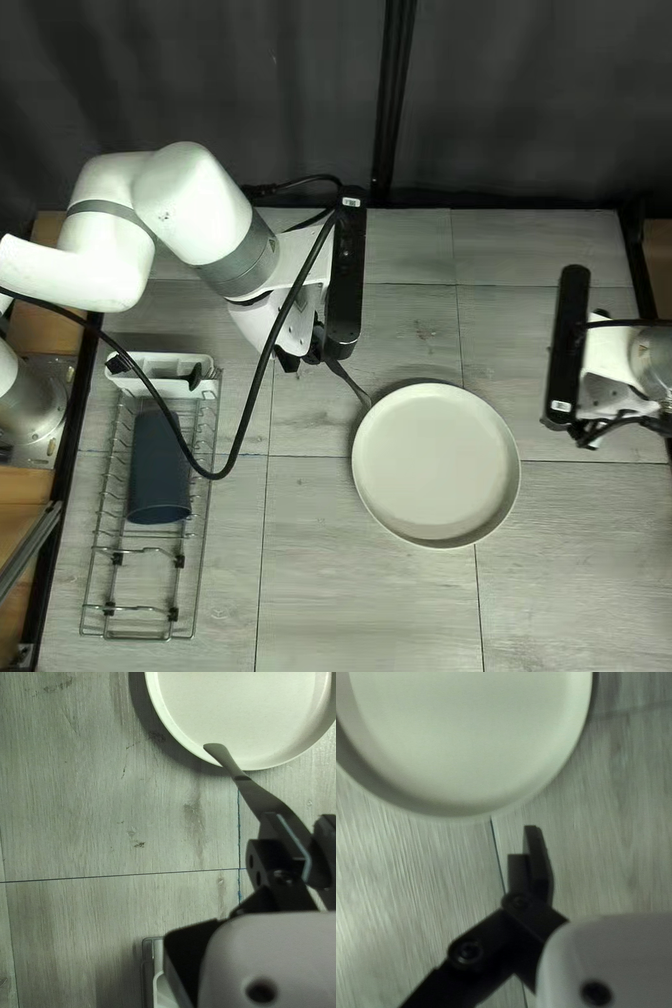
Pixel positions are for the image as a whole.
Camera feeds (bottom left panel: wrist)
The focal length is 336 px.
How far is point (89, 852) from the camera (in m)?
0.437
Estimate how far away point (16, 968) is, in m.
0.453
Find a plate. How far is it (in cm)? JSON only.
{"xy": [248, 709], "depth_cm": 42.1}
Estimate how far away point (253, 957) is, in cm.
7.2
